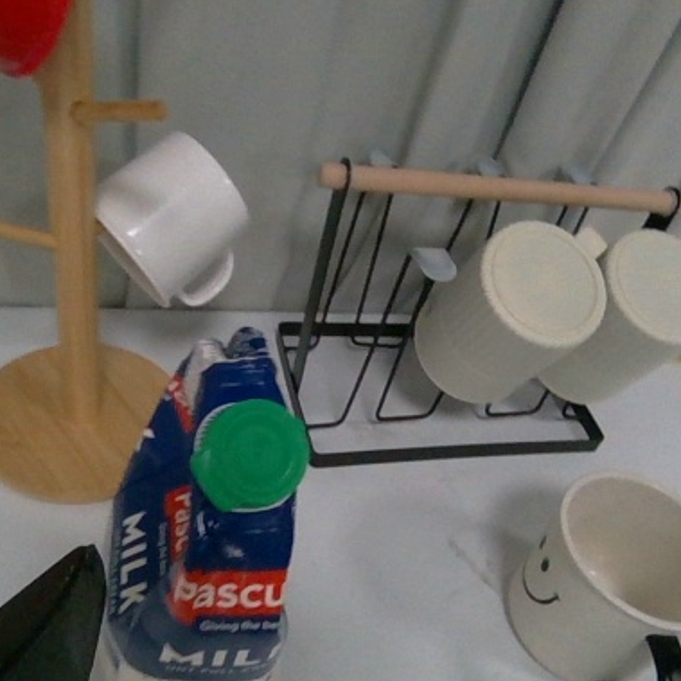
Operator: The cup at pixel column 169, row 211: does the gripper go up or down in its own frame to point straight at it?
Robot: down
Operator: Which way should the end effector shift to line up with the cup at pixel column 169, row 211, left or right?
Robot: left
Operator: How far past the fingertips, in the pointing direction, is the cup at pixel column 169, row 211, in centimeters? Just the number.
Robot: 28.0
